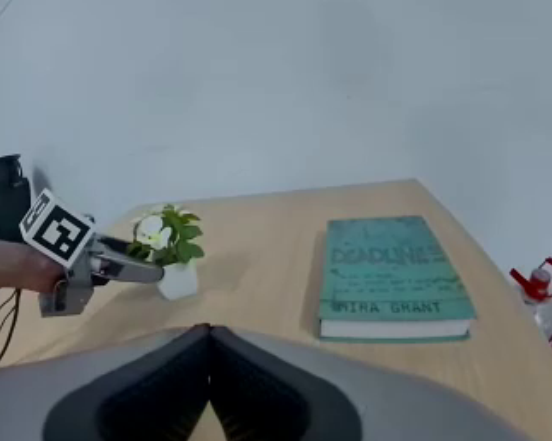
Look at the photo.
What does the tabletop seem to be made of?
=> Light-coloured wood
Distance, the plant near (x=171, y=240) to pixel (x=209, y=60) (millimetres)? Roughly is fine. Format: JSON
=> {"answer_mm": 667}
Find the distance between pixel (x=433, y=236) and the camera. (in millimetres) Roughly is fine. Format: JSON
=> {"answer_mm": 385}
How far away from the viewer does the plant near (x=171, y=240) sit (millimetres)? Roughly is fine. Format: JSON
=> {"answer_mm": 335}
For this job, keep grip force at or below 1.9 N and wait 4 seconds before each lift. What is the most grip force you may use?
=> I may use at most 1.9 N of grip force.
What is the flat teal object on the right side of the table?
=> A hardcover book
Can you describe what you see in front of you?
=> A light wood-look table stands against a pale wall, with a teal book lying on its right side and a small potted plant with white flowers on its left. A gripper-like tool with a black-and-white square marker reaches in from the left beside the plant. The dark fingers of my own gripper show at the bottom.
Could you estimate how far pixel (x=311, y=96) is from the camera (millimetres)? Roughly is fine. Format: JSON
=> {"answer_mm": 724}
